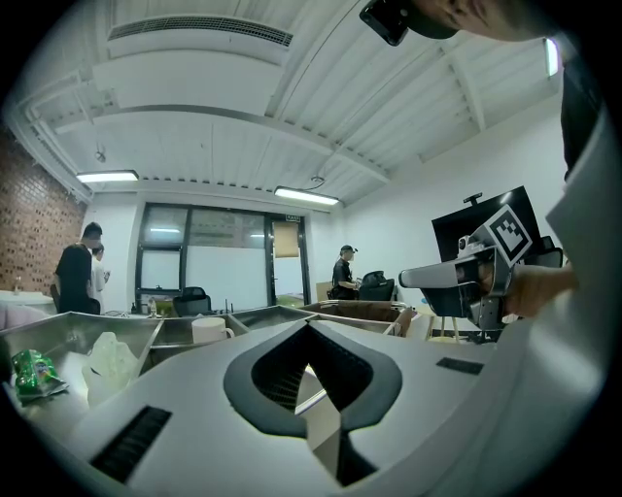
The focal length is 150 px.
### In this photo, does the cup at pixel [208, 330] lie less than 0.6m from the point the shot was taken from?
yes

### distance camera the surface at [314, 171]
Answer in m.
2.44

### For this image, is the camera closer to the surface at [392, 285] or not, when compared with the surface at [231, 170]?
yes

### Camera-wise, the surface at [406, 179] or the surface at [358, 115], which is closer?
surface at [358, 115]

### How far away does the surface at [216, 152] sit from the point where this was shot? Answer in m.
1.64

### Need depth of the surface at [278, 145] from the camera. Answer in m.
1.77

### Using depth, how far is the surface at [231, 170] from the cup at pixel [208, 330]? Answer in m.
2.56

